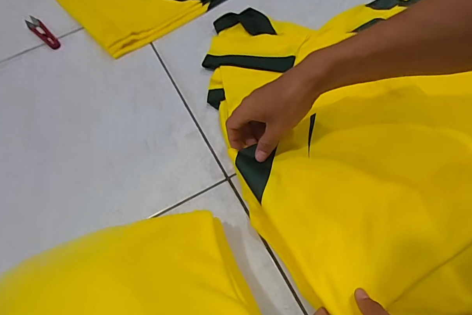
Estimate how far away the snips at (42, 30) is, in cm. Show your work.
Opposite edges: (28, 18), (59, 49)
Actual span ≈ 7.6 cm
Apparent span = √((59 - 28)² + (49 - 18)²) = 44 px
Focal length ≈ 310 px
Distance from the camera = focal length × actual span / apparent span = 310 × 7.6 / 44 = 53.5 cm
